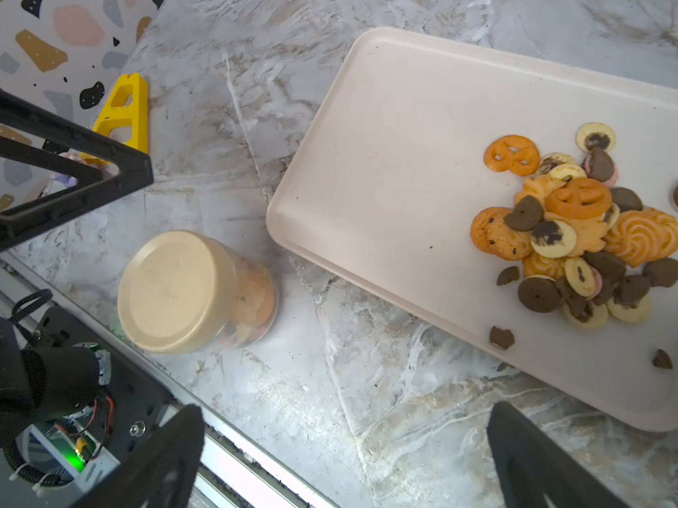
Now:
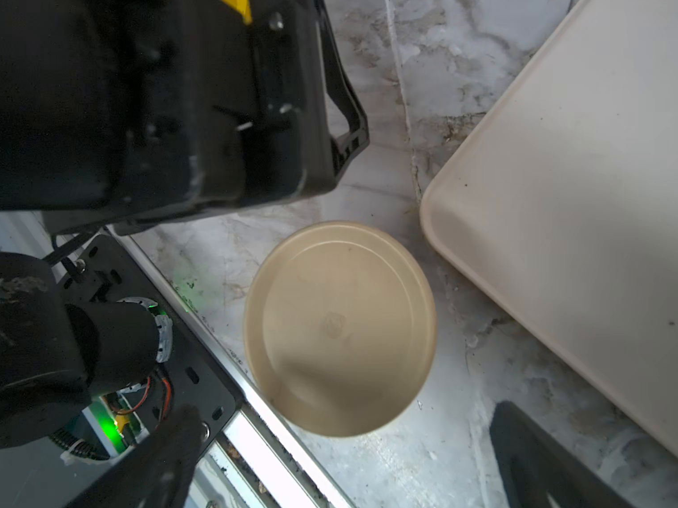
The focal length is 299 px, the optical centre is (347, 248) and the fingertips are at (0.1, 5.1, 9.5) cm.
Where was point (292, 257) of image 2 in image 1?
[139, 262]
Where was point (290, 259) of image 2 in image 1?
[139, 264]
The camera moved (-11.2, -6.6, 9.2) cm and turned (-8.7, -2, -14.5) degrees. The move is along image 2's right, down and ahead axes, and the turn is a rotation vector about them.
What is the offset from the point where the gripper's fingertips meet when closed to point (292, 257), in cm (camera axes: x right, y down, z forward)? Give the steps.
Same point in image 1: (139, 262)
Lens distortion: small
With the camera's turn undone = (139, 262) rotated by (8.7, 2, 14.5) degrees = (159, 166)
Disparity in x = 159 - 292 = -133 px
Pixels from centre = 159 - 347 = -188 px
Depth = (focal length * move right - pixels from centre * move ahead) / disparity = (299 * (-11.2) - (-188) * 9.2) / (-133) = (-3348.8 - (-1729.6)) / (-133) = -1619.2 / (-133) = 12.2 cm
Right of the camera = (x - centre x) * depth / focal length = (292 - 347) * 12.2 / 299 = -2.2 cm
Down from the camera = (y - centre y) * depth / focal length = (257 - 248) * 12.2 / 299 = 0.4 cm
From the fingertips = (right, down, depth) - fingertips = (-2.2, 0.4, 12.2) - (0.1, 5.1, 9.5) = (-2.3, -4.7, 2.7) cm
Between the fingers? no
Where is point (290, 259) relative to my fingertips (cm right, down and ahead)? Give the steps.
Same point in image 1: (139, 264)
Lens distortion: small
With the camera's turn undone = (139, 264) rotated by (8.7, 2, 14.5) degrees = (159, 168)
Disparity in x = 159 - 290 = -131 px
Pixels from centre = 159 - 347 = -188 px
Depth = (focal length * move right - pixels from centre * move ahead) / disparity = (299 * (-11.2) - (-188) * 9.2) / (-131) = (-3348.8 - (-1729.6)) / (-131) = -1619.2 / (-131) = 12.4 cm
Right of the camera = (x - centre x) * depth / focal length = (290 - 347) * 12.4 / 299 = -2.4 cm
Down from the camera = (y - centre y) * depth / focal length = (259 - 248) * 12.4 / 299 = 0.5 cm
From the fingertips = (right, down, depth) - fingertips = (-2.4, 0.5, 12.4) - (0.1, 5.1, 9.5) = (-2.5, -4.6, 2.9) cm
Between the fingers? no
